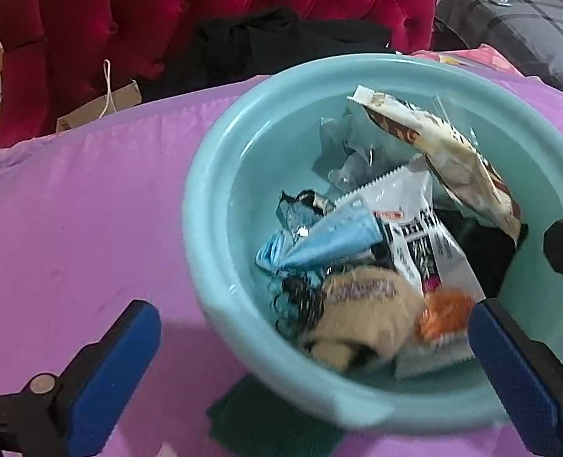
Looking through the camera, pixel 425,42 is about 98.3 cm away.
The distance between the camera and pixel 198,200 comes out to 19.8 cm.
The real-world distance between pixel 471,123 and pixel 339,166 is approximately 11.7 cm.
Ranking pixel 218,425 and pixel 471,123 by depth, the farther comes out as pixel 471,123.
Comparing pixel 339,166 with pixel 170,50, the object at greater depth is pixel 170,50.
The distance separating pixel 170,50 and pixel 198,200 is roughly 80.0 cm.
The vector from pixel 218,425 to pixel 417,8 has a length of 111.0 cm.
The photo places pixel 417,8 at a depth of 89.3 cm.
